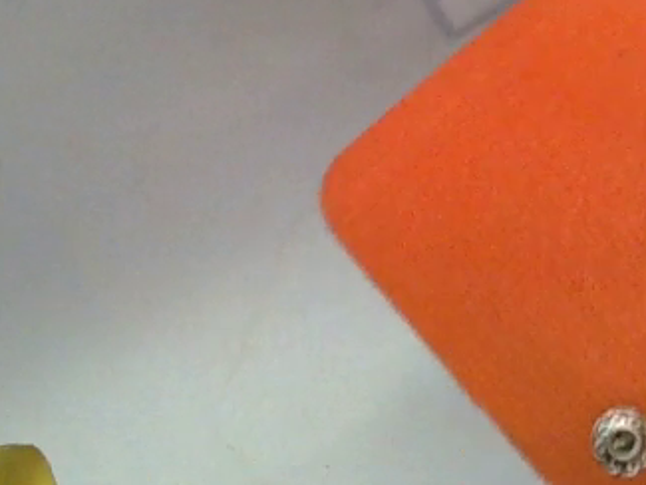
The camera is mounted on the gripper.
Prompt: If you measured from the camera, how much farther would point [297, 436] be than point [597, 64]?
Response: Something like 12.4 cm.

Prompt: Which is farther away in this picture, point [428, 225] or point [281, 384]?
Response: Point [281, 384].

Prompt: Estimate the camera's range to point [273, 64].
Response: That's 21.3 cm.

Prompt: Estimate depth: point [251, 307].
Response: Its depth is about 22.3 cm.

